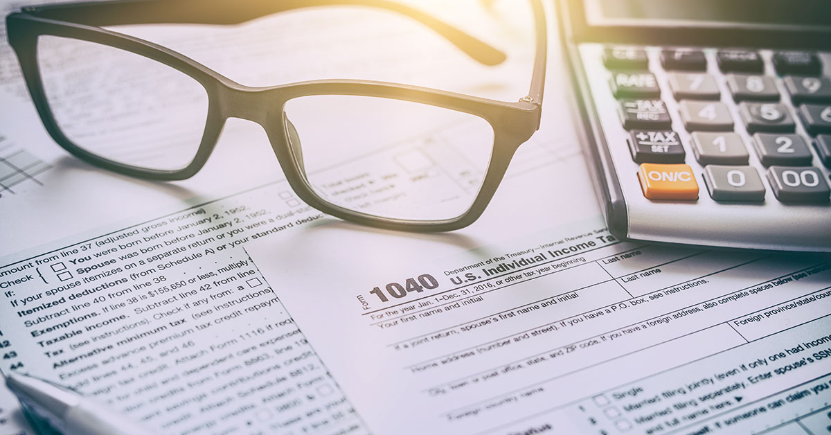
How long is the gray number key near column 719, row 149 physically? [mm] Use a full sentence.
Along its longest axis, the gray number key near column 719, row 149 measures 15 millimetres.
real length of the eyeglass nose bridge? [mm] Use a full sentence.
From one end to the other, the eyeglass nose bridge is roughly 16 millimetres.
Find the distance between the dark gray key near column 734, row 183 and the eyeglass nose bridge near column 250, row 103. [mm] Reply in plain English.
Straight-line distance, the dark gray key near column 734, row 183 to the eyeglass nose bridge near column 250, row 103: 120 millimetres.
Actual length of the orange on/c button, please. [mm] Use a full sentence.
The real-world length of the orange on/c button comes to approximately 15 millimetres.
